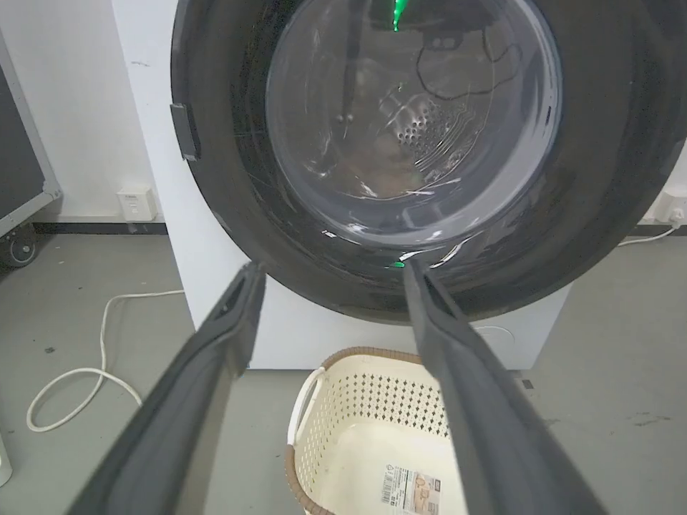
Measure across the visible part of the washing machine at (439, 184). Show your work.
Physical size ≈ 56.3 cm
Edges: (156, 184), (663, 184)
Size in pixels = 663 − 156 = 507 px
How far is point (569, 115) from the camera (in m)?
0.363
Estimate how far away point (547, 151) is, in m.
0.388
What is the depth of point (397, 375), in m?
0.541
